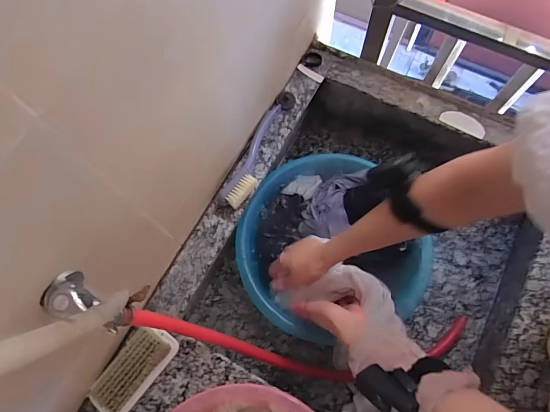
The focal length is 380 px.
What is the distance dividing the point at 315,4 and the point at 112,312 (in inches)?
24.74

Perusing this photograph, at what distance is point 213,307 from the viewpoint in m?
0.78

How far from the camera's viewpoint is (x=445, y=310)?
76.9 cm

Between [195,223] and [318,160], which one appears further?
[318,160]

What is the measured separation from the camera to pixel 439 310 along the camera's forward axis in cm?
77.0

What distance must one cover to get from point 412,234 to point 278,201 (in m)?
0.28

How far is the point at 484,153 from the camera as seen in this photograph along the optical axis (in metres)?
0.44

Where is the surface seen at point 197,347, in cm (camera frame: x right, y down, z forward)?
(-12.1, 22.1, 60.0)

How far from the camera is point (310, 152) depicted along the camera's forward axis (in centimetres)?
90.8

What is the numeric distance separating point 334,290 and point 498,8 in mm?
542

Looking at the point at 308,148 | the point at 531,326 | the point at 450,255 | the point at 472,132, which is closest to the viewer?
the point at 531,326

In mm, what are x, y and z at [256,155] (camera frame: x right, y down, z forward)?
(-34, -94, 718)

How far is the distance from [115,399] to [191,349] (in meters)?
0.12

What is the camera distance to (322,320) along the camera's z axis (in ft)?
1.90

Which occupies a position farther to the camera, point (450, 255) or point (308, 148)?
point (308, 148)

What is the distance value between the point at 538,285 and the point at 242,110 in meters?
0.57

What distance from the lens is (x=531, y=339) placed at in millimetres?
589

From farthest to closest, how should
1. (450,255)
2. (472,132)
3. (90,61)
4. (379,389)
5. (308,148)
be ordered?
(308,148) > (450,255) > (472,132) > (379,389) > (90,61)

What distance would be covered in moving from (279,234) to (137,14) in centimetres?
47.7

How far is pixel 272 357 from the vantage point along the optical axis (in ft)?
2.20

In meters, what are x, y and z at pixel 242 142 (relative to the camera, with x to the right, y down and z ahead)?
(-0.059, -0.113, 0.689)

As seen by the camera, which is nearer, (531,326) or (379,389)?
(379,389)

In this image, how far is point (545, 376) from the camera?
1.856 feet
